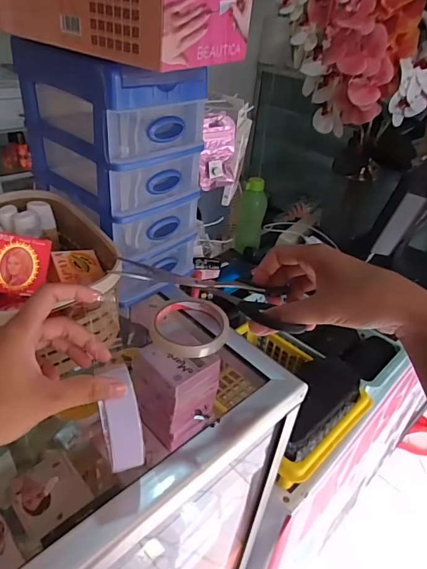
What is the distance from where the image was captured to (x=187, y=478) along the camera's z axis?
13.85 inches

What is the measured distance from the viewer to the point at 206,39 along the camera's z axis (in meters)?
0.360

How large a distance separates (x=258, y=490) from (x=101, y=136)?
454 millimetres

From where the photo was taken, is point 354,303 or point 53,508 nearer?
point 354,303

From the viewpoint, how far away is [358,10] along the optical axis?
82.0 cm

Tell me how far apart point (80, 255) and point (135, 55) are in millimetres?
212

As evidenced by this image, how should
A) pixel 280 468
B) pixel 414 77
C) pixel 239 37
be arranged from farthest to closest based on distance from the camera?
pixel 414 77, pixel 280 468, pixel 239 37

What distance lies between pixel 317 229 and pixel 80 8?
2.942ft

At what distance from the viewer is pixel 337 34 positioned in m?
0.851

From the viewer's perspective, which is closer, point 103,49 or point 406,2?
point 103,49

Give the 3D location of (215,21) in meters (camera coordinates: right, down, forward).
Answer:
(0.002, -0.227, 0.359)

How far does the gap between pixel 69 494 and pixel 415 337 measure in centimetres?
43.6

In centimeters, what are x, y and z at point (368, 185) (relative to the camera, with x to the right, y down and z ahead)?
(39.7, -25.5, 106.8)

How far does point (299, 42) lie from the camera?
977 mm

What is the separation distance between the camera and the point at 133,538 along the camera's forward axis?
0.321 metres

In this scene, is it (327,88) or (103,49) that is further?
(327,88)

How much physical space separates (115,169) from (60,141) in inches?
4.35

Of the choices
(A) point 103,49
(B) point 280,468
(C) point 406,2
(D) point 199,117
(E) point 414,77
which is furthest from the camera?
(E) point 414,77

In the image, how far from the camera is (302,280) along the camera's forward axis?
0.361m

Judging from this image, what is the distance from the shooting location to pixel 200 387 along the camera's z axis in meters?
0.534

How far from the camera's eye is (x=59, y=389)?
0.276m

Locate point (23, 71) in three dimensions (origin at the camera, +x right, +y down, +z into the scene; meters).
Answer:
(-0.204, -0.229, 0.448)

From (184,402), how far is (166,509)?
7.09 inches
